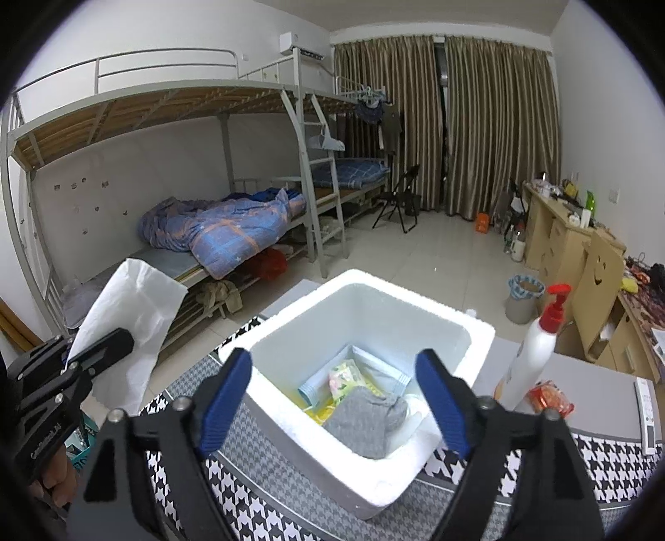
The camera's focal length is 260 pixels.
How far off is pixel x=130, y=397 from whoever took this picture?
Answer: 12.0 centimetres.
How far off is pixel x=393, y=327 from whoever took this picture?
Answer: 26.6 centimetres.
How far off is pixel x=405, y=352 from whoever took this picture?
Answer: 26.9 centimetres.
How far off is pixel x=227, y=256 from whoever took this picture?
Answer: 125.4 centimetres.
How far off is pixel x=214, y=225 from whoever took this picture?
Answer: 128.5 centimetres.
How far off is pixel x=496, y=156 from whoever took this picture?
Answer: 258.4 centimetres.
